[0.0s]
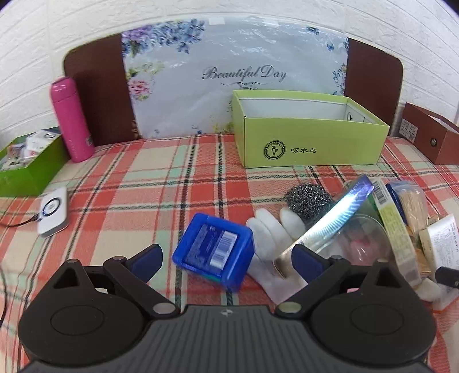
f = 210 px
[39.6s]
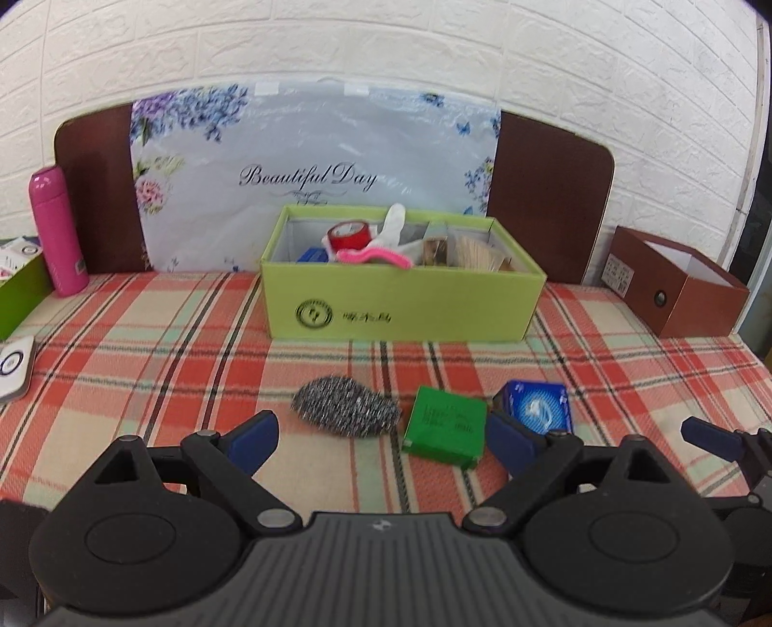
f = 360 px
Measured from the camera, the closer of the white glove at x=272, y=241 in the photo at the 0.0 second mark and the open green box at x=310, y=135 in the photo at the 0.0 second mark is the white glove.
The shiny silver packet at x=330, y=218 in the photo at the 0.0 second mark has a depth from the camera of 18.8 cm.
